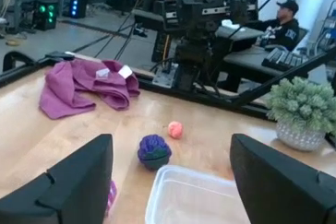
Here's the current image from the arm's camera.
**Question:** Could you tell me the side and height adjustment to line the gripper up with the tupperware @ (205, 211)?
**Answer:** Aiming the tool tip at the tupperware @ (205, 211) without moving forward requires 62 mm right and 208 mm down.

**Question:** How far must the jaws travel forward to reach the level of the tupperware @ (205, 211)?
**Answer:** To be level with the tupperware @ (205, 211), the gripper must still advance 208 mm.

